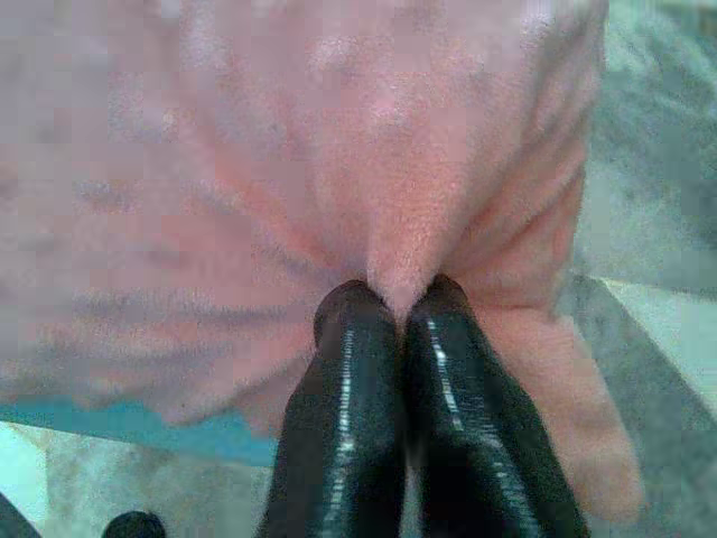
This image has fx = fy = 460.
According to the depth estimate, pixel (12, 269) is 11.7 centimetres from the camera.
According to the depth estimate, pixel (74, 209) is 11.5 centimetres from the camera.
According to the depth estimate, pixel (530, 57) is 9.4 centimetres from the camera.
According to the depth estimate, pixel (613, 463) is 9.9 centimetres from the camera.
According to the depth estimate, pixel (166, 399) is 12.0 centimetres from the camera.
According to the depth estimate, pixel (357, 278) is 9.8 centimetres from the camera.
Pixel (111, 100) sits 11.3 centimetres from the camera.
